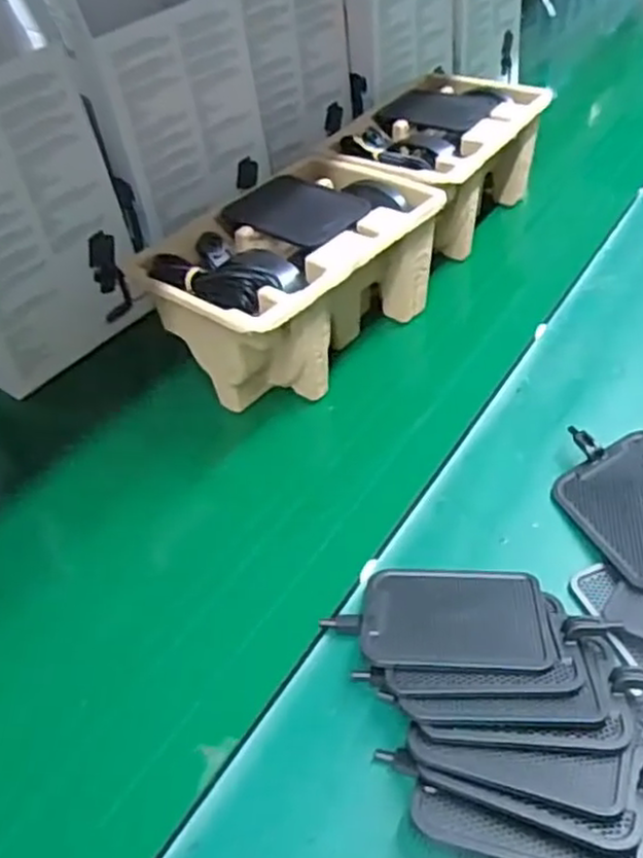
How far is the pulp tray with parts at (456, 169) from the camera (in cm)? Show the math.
Edge pixels: (553, 93), (435, 225)
Real size: about 17.4 cm
Size in the image = sqrt((553 - 435)^2 + (225 - 93)^2) = 177 px
Focal length: about 740 px
Depth = focal length * real size / size in the image = 740 * 17.4 / 177 = 72.7 cm
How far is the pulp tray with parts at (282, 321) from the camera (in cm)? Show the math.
Edge pixels: (191, 352), (446, 194)
Real size: about 24.2 cm
Size in the image = sqrt((446 - 191)^2 + (352 - 194)^2) = 300 px
Depth = focal length * real size / size in the image = 740 * 24.2 / 300 = 59.7 cm
